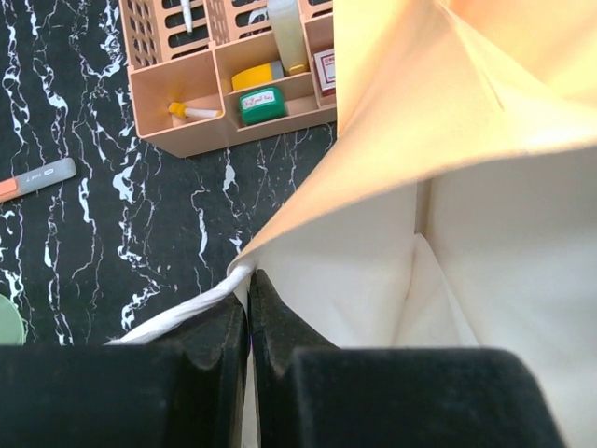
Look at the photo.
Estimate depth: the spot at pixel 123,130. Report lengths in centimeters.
Somewhere near 44.7 cm.
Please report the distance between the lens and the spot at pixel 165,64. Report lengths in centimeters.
Estimated at 35.4 cm.
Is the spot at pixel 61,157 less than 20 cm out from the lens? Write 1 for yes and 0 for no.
0
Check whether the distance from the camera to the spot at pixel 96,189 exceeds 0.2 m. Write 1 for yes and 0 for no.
1
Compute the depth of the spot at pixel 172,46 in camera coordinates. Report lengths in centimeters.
About 44.4 cm from the camera.
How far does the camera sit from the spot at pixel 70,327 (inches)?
Looks like 17.4 in.
